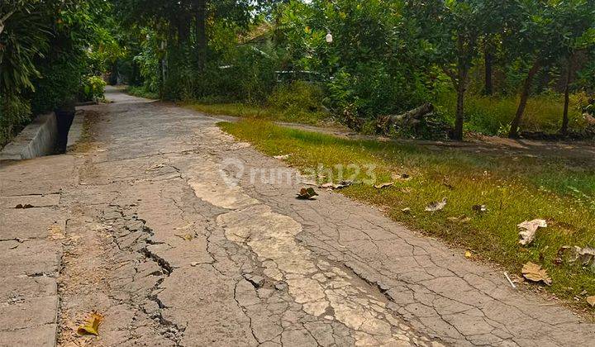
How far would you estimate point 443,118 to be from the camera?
12047 mm

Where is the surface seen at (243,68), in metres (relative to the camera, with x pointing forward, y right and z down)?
(16.53, -1.94, -3.75)

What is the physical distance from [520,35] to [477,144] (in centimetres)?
255

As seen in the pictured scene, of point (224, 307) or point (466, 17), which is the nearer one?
point (224, 307)

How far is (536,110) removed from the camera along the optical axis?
43.1 feet

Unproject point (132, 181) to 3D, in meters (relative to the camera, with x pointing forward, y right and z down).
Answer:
(5.70, -2.04, 0.10)

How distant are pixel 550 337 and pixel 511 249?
104cm

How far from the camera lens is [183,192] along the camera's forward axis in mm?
5086

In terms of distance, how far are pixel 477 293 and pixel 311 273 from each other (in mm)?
1076

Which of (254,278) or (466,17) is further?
(466,17)

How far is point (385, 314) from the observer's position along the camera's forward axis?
2721 millimetres

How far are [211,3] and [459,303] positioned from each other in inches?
612

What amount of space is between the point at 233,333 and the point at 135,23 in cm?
1704

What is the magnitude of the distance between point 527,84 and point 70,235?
10239 mm

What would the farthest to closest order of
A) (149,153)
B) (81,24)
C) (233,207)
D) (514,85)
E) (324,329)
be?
(514,85)
(81,24)
(149,153)
(233,207)
(324,329)

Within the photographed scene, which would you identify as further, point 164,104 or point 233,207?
point 164,104

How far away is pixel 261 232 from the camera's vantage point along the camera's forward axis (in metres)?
3.92

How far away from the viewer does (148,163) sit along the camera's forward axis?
21.4ft

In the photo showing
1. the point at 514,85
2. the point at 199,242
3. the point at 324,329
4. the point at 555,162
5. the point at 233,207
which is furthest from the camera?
the point at 514,85

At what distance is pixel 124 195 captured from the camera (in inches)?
203

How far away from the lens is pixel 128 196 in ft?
16.8

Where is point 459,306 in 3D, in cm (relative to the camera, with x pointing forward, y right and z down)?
(280, 99, 80)

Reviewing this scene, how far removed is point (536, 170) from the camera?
24.3 ft
